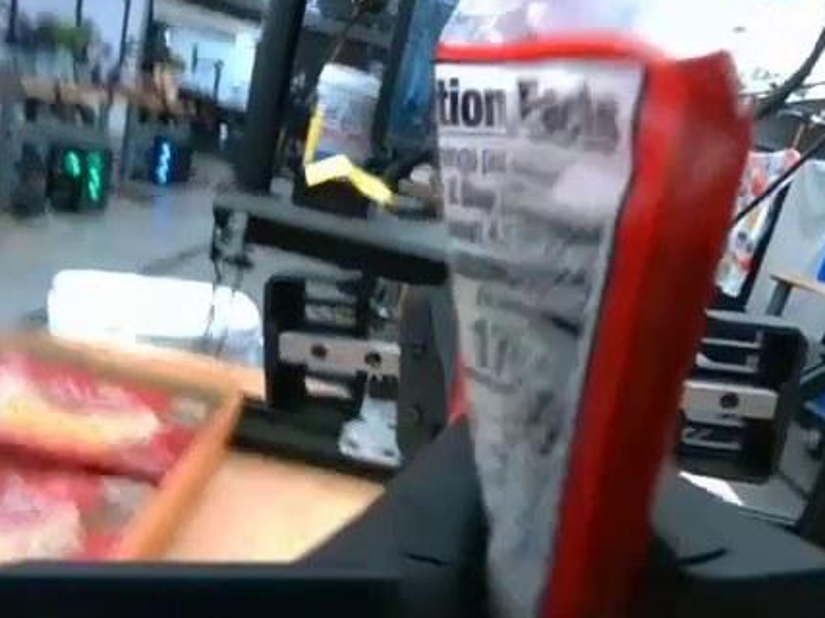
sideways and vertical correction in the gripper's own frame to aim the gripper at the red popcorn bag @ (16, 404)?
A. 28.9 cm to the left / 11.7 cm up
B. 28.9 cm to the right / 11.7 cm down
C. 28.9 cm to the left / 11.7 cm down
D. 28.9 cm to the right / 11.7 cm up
C. 28.9 cm to the left / 11.7 cm down
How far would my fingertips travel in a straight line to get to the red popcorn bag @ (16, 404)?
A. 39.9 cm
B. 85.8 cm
A. 39.9 cm
